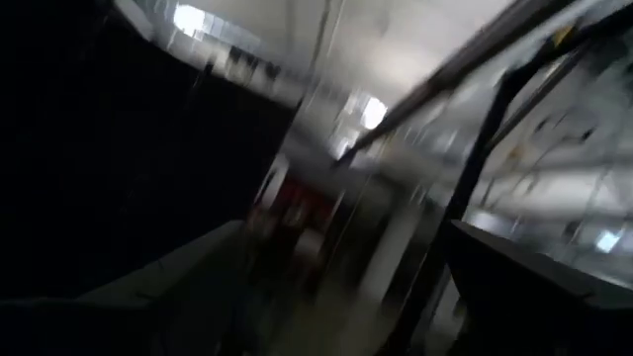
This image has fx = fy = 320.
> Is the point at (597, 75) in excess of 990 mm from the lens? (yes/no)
Yes
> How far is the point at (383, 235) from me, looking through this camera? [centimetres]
384.0 cm
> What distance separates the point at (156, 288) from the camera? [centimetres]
6.2 cm
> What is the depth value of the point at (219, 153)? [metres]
1.463 m
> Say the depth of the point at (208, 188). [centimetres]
145.0 cm
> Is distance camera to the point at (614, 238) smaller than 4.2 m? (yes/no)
Yes
